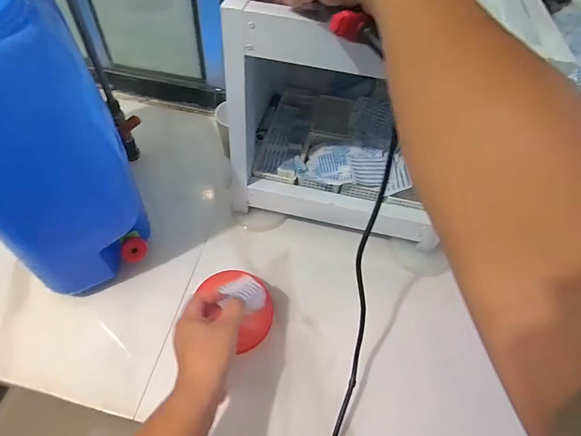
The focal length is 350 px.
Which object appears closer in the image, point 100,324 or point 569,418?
point 569,418

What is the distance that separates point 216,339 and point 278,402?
0.160m

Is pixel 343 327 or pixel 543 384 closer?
pixel 543 384

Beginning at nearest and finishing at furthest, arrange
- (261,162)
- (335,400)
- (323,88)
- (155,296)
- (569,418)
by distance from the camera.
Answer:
(569,418)
(335,400)
(155,296)
(261,162)
(323,88)

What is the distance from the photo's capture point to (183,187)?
0.692 meters

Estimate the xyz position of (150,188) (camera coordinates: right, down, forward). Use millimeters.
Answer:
(-277, -59, 682)

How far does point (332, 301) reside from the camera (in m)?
0.544

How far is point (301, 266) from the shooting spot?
0.596 meters

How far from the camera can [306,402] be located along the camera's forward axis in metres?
0.491

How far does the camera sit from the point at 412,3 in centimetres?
21.7

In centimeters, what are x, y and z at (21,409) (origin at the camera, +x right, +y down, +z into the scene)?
(-96.5, 68.2, 124.8)

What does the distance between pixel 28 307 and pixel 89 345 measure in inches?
4.81

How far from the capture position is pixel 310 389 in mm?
498

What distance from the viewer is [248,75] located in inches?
17.05

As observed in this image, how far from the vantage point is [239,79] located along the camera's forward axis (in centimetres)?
42.6

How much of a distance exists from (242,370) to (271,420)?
0.072m

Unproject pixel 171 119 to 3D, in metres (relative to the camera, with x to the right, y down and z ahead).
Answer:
(-0.268, -0.221, 0.773)

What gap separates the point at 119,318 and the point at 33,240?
17.5cm

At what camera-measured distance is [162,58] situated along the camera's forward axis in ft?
2.466

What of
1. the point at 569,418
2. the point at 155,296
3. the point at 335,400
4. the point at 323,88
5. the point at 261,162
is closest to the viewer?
the point at 569,418

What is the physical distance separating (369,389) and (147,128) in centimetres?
65.4

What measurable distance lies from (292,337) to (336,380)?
0.082 meters

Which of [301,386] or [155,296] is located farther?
[155,296]
